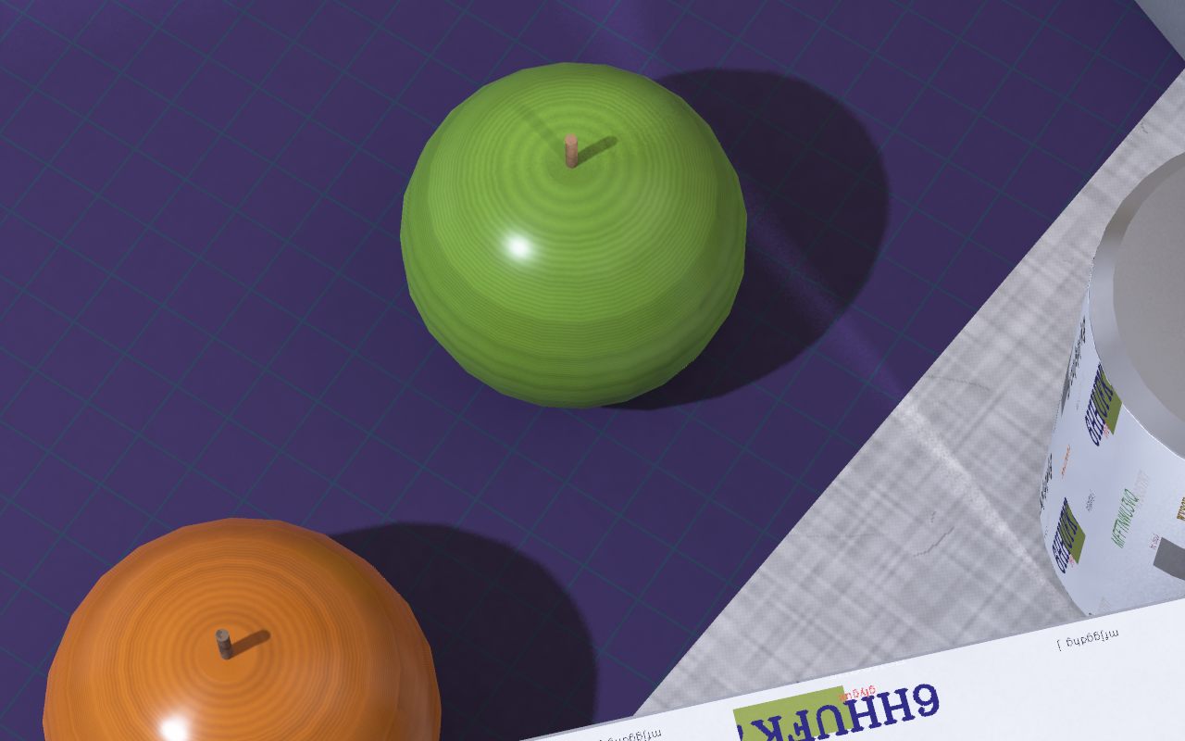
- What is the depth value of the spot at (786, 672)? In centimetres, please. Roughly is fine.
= 85
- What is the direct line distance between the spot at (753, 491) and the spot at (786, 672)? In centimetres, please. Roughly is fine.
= 4
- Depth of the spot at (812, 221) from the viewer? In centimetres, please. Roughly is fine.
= 90
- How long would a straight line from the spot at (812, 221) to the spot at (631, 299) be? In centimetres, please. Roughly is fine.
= 8
